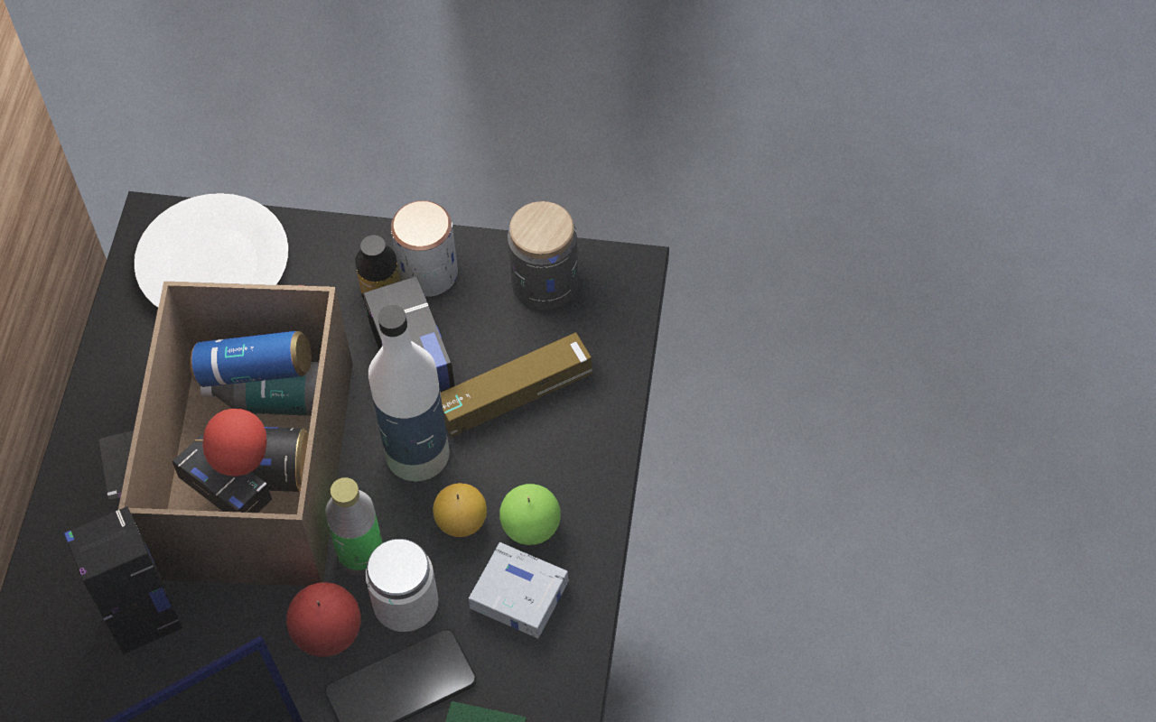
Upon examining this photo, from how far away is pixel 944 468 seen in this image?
3.10 m

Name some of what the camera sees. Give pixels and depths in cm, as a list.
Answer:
- box (518,589): 222.1 cm
- can (425,246): 237.2 cm

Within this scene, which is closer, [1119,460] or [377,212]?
[1119,460]

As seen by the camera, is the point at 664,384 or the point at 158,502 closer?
the point at 158,502

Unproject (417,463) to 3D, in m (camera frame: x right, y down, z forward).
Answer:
(-0.186, 0.119, 2.292)

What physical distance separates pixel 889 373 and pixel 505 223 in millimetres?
699

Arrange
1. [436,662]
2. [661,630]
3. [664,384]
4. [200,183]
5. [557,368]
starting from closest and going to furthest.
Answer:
[436,662] → [557,368] → [661,630] → [664,384] → [200,183]

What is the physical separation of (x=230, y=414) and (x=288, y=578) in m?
0.21

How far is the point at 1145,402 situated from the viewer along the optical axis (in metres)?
3.16

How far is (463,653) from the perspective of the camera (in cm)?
220.5

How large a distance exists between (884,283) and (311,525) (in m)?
1.41

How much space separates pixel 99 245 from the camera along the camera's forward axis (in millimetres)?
2699

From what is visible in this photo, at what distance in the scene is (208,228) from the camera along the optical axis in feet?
8.27

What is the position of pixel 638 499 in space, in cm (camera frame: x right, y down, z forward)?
(9.5, 21.7, 308.5)

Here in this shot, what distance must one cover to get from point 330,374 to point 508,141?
1.27 metres

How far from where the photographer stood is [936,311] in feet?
10.68

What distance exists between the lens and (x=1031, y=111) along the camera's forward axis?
11.380 ft

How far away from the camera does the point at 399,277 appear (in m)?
2.44
